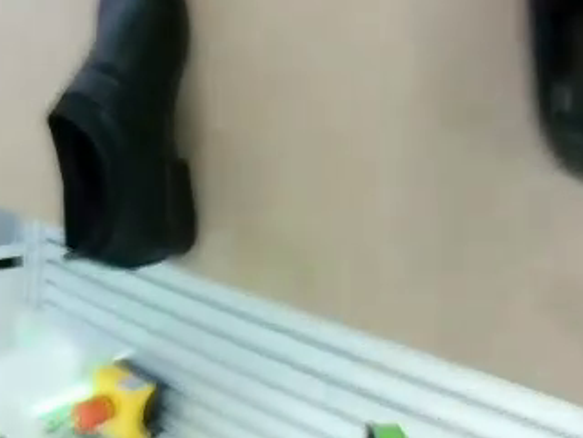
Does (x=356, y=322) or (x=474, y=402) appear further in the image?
(x=474, y=402)

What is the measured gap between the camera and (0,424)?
720mm

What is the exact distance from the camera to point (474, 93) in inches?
14.42

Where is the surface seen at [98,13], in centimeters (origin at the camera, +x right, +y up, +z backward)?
(-14.6, 16.2, -48.3)

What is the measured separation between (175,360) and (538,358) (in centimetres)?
47.1

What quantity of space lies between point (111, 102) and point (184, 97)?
7.9 cm

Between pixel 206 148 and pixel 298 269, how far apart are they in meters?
0.116

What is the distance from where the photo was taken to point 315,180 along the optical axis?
0.437 m

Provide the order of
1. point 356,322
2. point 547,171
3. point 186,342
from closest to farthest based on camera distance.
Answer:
point 547,171 → point 356,322 → point 186,342

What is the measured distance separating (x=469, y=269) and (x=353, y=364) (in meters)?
0.242

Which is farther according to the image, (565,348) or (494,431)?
(494,431)

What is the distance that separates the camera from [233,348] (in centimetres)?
67.9

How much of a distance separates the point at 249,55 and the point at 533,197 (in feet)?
0.710

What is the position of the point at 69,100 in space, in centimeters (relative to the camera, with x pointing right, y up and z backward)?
(-14.8, 8.2, -42.4)

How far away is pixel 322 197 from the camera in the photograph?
43.5 cm

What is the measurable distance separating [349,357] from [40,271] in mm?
497

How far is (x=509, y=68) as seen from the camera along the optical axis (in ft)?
1.156

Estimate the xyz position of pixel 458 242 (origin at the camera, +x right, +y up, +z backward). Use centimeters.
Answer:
(10.0, -1.3, -38.4)

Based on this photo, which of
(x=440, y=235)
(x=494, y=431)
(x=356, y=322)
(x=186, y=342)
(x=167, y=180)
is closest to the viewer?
(x=440, y=235)

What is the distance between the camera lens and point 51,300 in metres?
0.869

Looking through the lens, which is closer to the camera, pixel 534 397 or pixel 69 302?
pixel 534 397

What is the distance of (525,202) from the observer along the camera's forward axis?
35.7cm

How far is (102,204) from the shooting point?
442 millimetres
